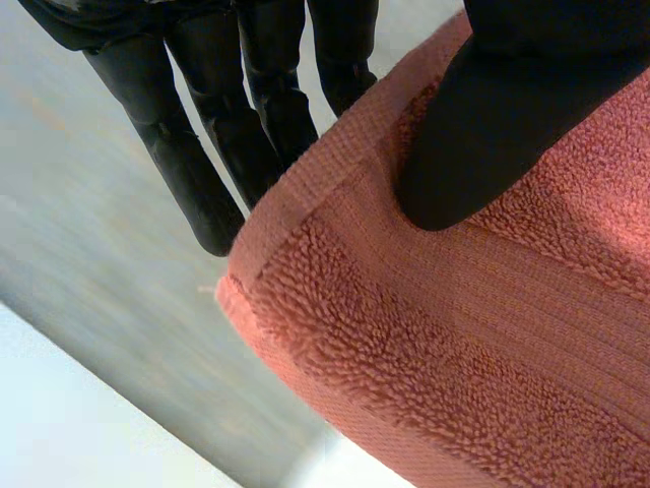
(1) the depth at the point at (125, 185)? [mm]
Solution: Close to 534 millimetres.
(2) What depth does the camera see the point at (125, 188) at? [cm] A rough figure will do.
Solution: Approximately 53 centimetres.
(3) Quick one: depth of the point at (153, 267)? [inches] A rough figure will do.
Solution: Roughly 21 inches.
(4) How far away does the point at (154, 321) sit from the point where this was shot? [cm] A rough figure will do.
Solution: Roughly 54 centimetres from the viewpoint.
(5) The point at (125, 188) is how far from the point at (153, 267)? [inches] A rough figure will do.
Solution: About 4 inches.
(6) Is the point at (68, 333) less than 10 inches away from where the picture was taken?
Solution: No.
